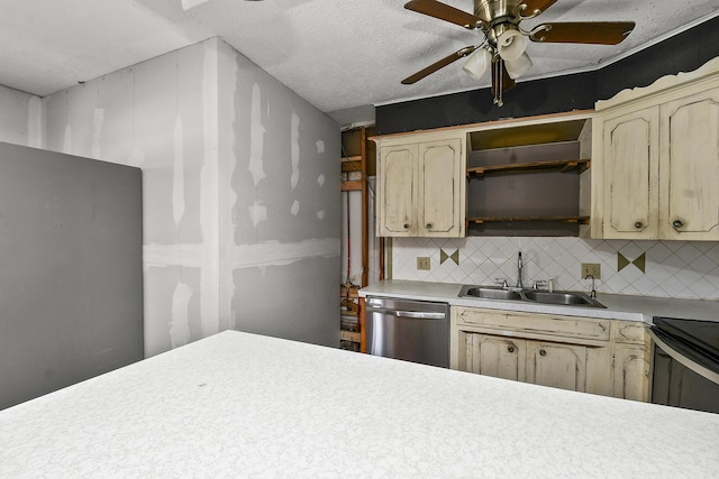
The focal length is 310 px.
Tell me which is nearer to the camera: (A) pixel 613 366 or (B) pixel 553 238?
(A) pixel 613 366

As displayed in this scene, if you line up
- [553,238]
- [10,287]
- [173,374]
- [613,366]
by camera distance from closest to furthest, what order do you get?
[173,374]
[10,287]
[613,366]
[553,238]

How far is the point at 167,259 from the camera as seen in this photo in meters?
2.00

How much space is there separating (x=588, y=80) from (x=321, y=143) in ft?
6.99

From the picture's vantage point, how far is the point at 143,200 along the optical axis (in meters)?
2.08

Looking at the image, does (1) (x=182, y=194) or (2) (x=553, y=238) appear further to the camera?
(2) (x=553, y=238)

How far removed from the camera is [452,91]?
101 inches

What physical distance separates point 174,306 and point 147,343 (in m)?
0.38

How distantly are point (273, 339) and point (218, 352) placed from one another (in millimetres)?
213

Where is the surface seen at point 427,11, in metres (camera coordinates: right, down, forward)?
(0.27, -0.90, 1.24)

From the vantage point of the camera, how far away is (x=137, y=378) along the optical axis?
0.89m

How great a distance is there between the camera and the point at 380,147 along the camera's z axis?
2678 mm

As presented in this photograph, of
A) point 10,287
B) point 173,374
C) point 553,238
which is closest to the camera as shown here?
point 173,374

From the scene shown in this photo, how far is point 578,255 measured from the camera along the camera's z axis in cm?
241

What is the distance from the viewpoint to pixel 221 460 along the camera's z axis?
0.57 metres

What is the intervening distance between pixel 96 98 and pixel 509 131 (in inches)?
122

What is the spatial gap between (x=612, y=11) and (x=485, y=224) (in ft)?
4.96

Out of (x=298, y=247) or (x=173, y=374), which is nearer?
(x=173, y=374)

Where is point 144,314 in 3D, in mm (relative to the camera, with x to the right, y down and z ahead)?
(-1439, 503, 2088)

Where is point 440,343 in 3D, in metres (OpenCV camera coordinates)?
(0.58, 0.74, 2.21)

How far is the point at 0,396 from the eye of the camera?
57.9 inches

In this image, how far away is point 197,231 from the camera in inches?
75.2

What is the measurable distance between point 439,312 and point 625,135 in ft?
5.32
